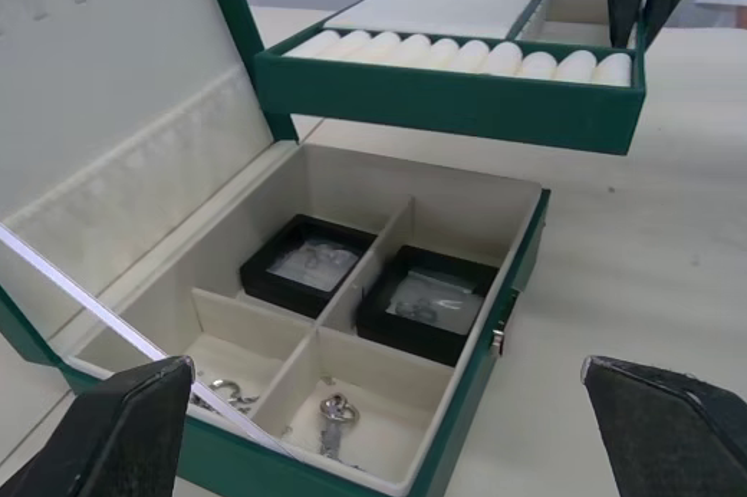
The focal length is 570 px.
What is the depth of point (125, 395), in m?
0.07
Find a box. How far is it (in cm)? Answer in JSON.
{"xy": [563, 19], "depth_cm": 36.7}
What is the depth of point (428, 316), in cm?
32.4
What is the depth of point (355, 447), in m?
0.27
